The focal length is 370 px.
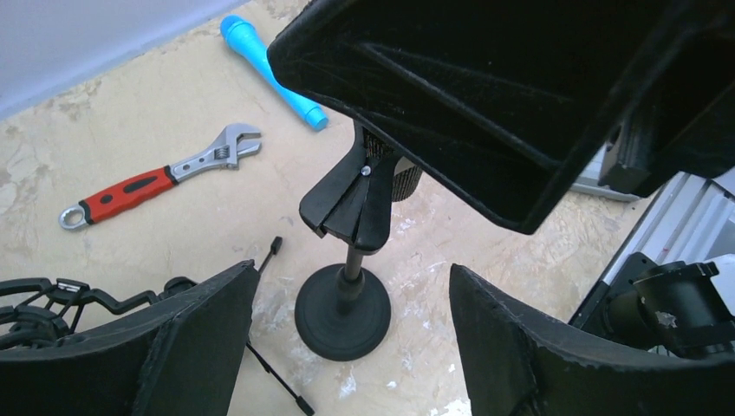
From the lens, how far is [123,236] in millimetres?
442

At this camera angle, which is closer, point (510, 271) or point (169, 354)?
point (169, 354)

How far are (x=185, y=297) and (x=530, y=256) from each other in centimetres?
46.5

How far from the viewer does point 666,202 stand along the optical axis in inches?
21.36

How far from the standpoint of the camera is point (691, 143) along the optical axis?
0.07 metres

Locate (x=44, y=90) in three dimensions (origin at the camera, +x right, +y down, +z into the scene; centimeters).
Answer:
(-46.6, -17.1, 52.2)

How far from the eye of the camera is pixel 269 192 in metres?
0.49

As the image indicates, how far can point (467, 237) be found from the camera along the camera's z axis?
48.9 cm

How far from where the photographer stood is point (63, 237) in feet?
1.42

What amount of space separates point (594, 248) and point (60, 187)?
0.70 meters

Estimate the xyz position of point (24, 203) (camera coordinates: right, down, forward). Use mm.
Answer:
(-423, -10, 447)

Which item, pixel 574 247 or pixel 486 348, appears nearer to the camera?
pixel 486 348

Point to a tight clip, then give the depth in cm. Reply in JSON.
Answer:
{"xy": [351, 204], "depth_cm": 15.5}

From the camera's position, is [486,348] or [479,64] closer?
[479,64]

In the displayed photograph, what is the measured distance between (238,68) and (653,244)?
2.150 ft

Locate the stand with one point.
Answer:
(345, 303)

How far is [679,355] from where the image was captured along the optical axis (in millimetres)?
337

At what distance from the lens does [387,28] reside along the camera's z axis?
3.19 inches

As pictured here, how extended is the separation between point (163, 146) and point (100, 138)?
0.08 meters
